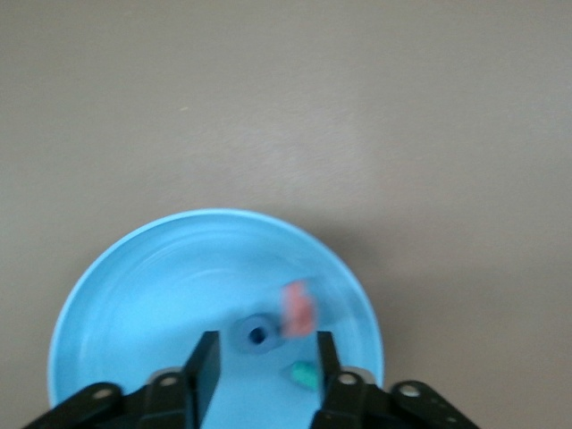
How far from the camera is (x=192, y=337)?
22.6 cm

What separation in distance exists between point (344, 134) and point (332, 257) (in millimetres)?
84

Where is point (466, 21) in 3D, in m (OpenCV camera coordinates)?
(0.120, -0.134, 0.232)

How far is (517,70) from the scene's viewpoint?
0.236 metres

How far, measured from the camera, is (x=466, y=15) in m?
0.232

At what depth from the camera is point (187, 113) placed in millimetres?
225

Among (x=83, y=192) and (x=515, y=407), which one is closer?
(x=83, y=192)

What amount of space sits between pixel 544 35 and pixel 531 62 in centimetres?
2.0

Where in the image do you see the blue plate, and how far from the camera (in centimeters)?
(144, 305), 22.1 centimeters

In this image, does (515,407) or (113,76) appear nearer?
(113,76)

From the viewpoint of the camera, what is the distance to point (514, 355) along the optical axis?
0.245 metres

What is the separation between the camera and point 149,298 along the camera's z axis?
0.221m

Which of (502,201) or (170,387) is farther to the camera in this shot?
(502,201)

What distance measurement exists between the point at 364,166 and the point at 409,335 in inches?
4.79

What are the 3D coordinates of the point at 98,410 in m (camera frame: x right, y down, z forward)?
(-0.055, 0.056, 0.100)

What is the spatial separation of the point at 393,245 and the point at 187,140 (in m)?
0.155

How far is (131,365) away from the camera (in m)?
0.223

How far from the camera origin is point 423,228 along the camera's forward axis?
238 millimetres
